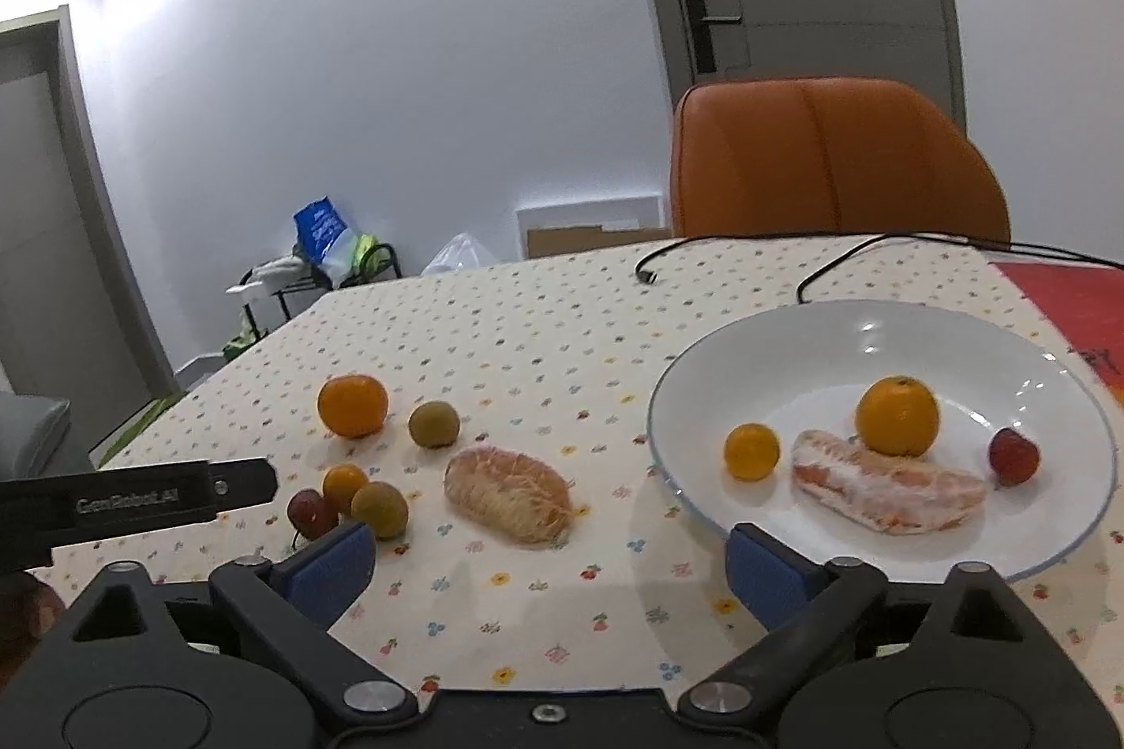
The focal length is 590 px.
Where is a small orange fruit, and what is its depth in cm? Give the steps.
Location: (350, 401)
Edge pixels: (352, 374), (352, 438)
Apparent span = 438 - 374 = 64 px
Actual span ≈ 3.8 cm
Depth = focal length × actual span / apparent span = 590 × 3.8 / 64 = 35.0 cm
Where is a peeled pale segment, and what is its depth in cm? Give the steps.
Location: (503, 490)
Edge pixels: (493, 527), (526, 456)
Apparent span = √((526 - 493)² + (527 - 456)²) = 78 px
Actual span ≈ 3.5 cm
Depth = focal length × actual span / apparent span = 590 × 3.5 / 78 = 26.5 cm
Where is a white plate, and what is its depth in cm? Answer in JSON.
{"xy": [788, 368], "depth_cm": 28.7}
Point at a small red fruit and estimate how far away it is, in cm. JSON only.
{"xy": [1012, 455], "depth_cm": 18.6}
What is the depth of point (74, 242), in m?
2.006
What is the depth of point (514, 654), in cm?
19.1
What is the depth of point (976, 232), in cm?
58.4
